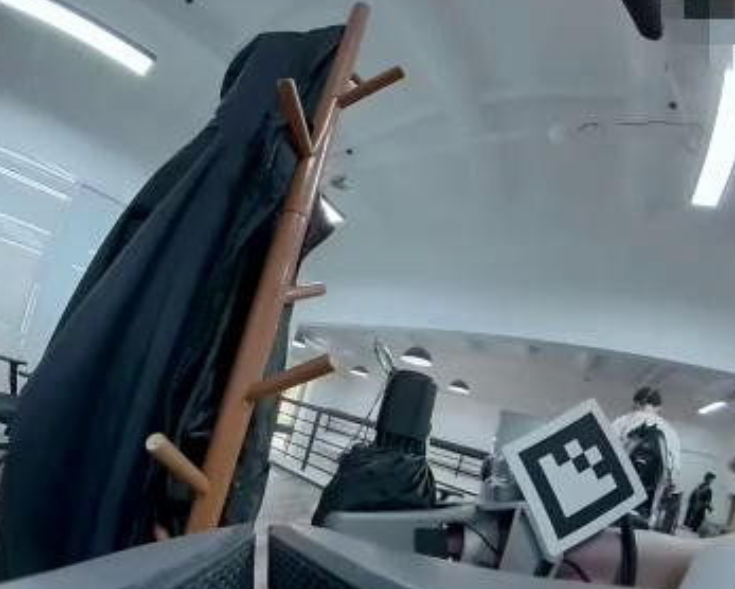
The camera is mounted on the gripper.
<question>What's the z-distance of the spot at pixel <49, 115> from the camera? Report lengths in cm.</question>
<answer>approximately 208.6 centimetres</answer>
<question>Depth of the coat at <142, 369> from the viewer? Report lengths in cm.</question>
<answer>approximately 25.5 centimetres</answer>
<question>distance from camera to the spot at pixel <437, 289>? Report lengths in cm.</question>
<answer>approximately 438.4 centimetres</answer>
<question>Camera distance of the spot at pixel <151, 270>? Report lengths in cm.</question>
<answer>approximately 28.3 centimetres</answer>
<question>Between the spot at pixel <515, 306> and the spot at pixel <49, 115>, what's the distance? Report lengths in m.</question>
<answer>approximately 5.389 metres</answer>
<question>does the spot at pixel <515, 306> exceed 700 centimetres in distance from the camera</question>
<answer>nope</answer>
